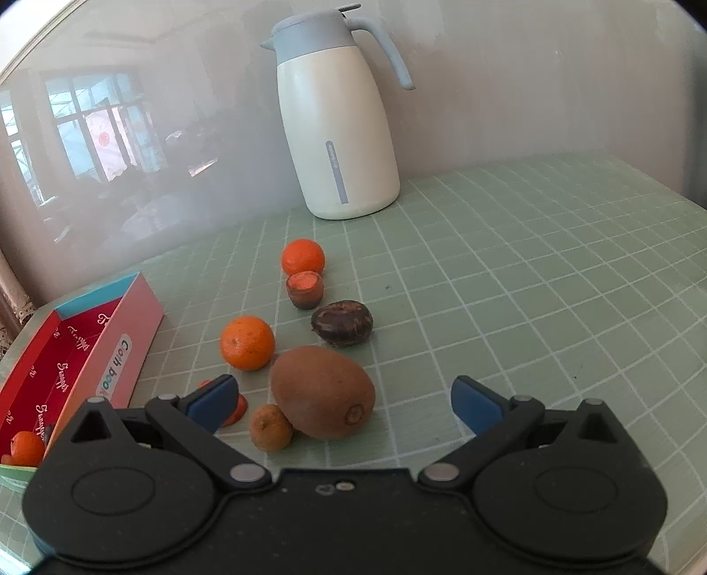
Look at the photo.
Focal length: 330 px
[request] If this were one lens of a stereo pair, which would show the larger disparity between left and right images: the white thermos jug or the dark brown fruit near column 343, row 323?
[reply] the dark brown fruit
[request] If the camera's near clipping plane were pushed steadily outward, which of the brown kiwi or the white thermos jug would get clipped first?
[reply] the brown kiwi
